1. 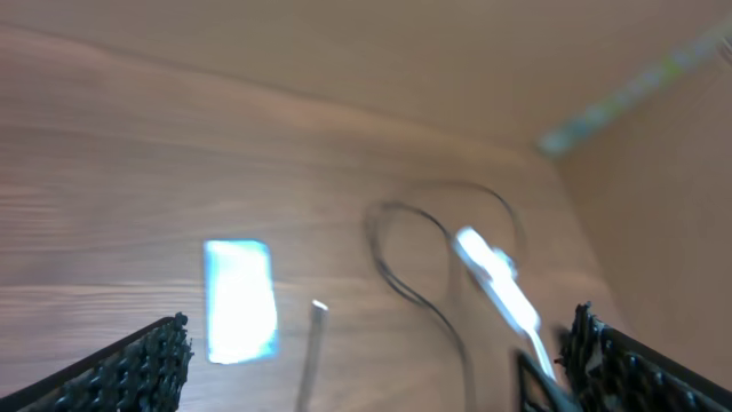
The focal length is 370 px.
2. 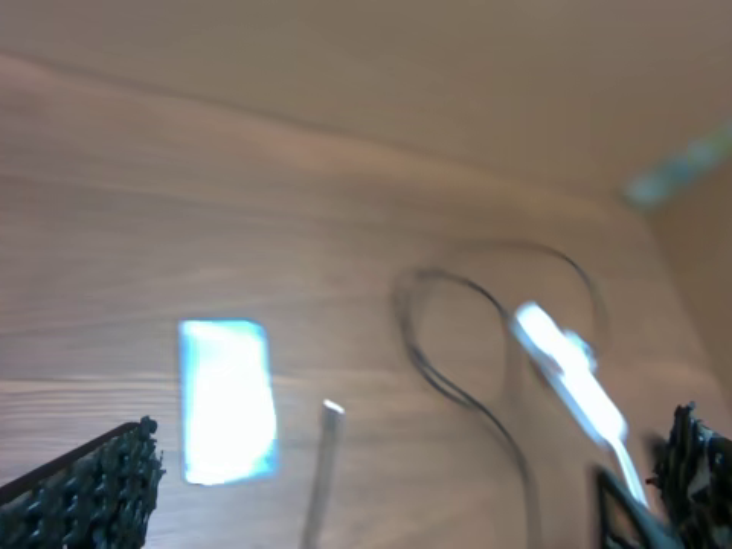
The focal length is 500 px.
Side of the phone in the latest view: left.
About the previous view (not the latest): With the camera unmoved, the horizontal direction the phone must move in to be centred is right.
